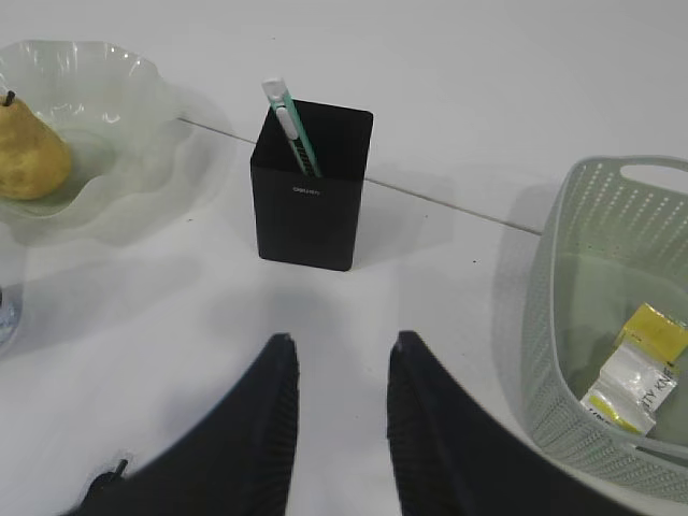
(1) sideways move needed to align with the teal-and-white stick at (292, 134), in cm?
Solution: Roughly 3.0 cm left.
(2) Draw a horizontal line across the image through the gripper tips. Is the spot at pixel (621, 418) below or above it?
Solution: In the image, the spot at pixel (621, 418) is below the gripper tips.
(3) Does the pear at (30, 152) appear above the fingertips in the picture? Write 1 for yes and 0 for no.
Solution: 1.
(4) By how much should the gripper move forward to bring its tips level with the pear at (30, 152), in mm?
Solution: Looks like 304 mm.
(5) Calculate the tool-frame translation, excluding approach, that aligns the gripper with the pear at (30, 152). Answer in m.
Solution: You'd move 0.231 m left and 0.036 m down.
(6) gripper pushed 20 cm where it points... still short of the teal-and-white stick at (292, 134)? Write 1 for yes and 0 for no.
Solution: 1
